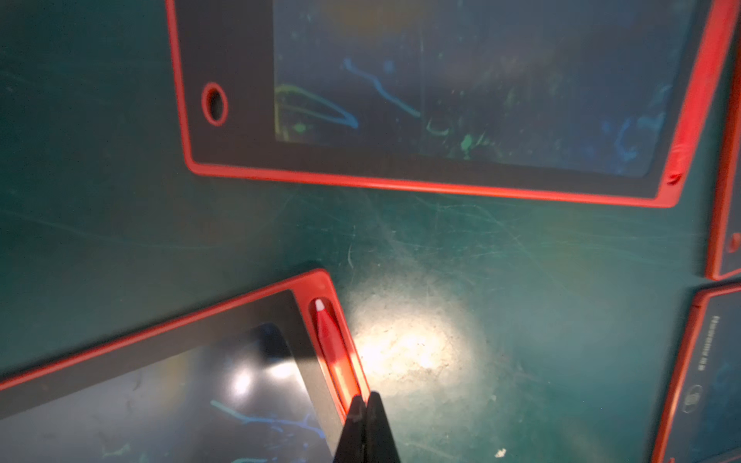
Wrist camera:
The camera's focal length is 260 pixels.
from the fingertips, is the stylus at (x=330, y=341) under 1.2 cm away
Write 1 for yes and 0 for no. 0
